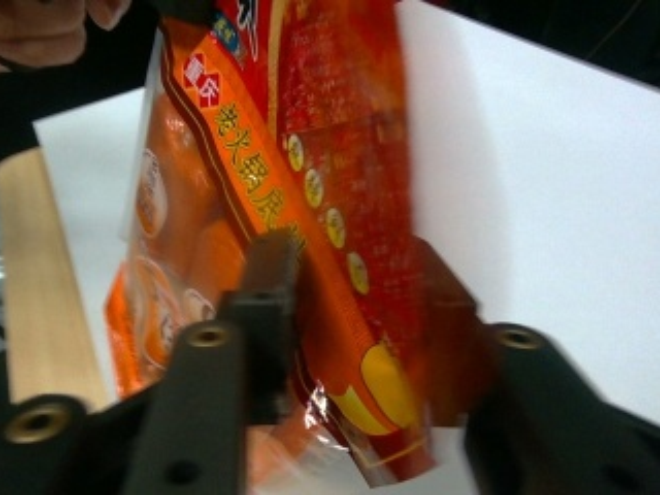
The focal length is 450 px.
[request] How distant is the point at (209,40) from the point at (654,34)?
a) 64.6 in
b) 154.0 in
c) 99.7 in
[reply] a) 64.6 in
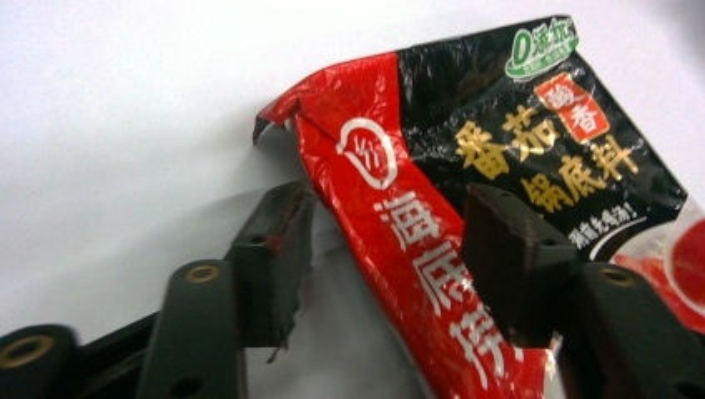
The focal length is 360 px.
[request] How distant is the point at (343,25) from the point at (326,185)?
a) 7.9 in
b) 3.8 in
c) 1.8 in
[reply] b) 3.8 in
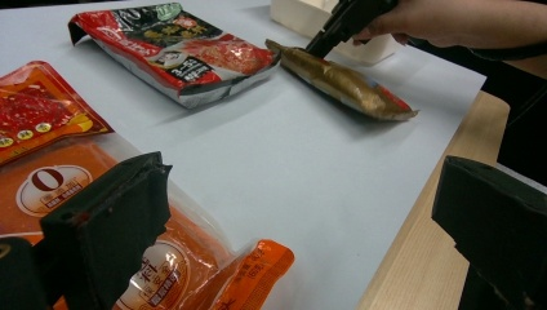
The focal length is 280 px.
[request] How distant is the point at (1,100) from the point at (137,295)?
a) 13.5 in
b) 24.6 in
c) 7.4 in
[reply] c) 7.4 in
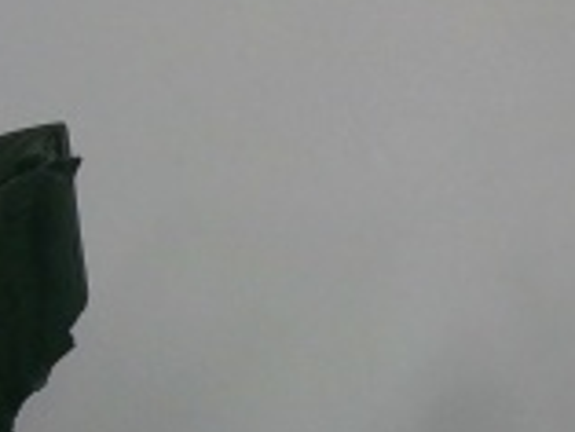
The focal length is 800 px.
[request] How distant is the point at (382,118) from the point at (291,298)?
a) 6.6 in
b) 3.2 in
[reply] b) 3.2 in
